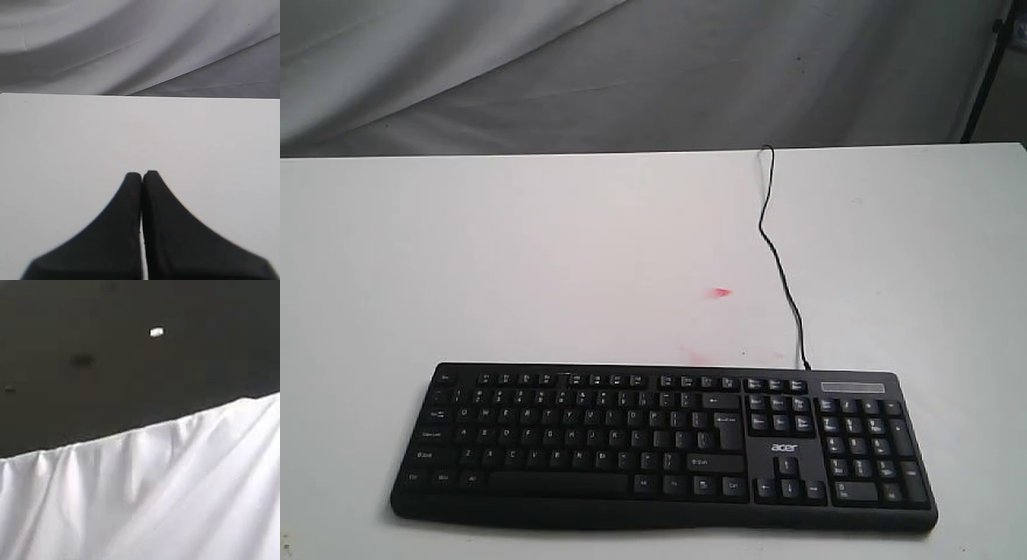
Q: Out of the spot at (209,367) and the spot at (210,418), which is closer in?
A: the spot at (210,418)
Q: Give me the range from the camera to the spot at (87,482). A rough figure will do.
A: 1.4 m
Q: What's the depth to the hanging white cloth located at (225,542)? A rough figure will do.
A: 1.3 m
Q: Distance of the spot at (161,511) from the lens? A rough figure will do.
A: 1.4 m
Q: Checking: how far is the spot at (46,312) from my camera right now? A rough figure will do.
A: 3.6 m
